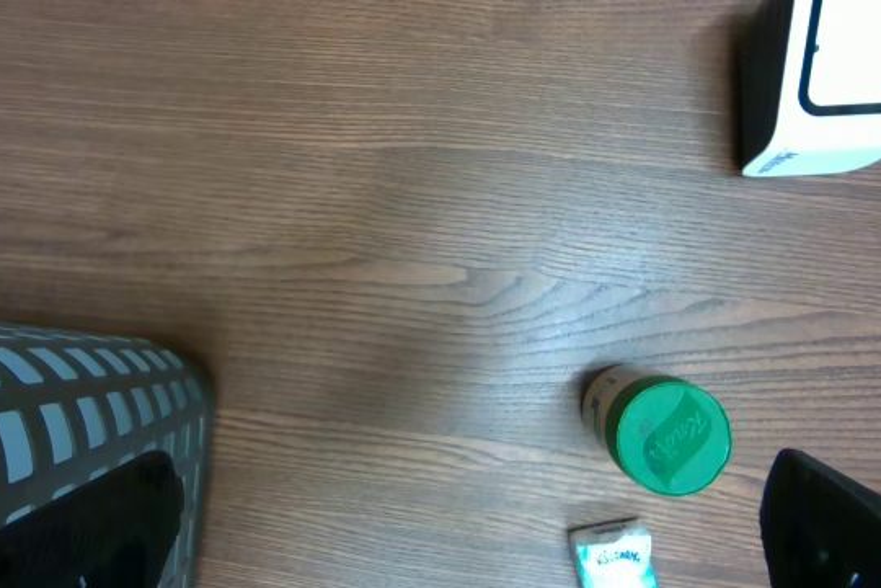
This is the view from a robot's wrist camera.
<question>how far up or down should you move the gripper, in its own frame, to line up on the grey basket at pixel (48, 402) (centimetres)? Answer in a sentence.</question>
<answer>In gripper coordinates, the vertical correction needed to align with the grey basket at pixel (48, 402) is 5.3 centimeters down.</answer>
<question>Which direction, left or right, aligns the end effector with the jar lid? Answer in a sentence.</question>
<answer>To grasp the jar lid, the jaws have to slide right.</answer>
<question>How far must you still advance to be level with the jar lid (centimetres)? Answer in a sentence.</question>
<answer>To be level with the jar lid, the gripper must still advance 16.5 centimeters.</answer>
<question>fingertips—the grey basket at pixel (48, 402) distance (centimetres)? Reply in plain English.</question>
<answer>Straight-line range from the fingertips to the grey basket: 18.2 centimeters.</answer>
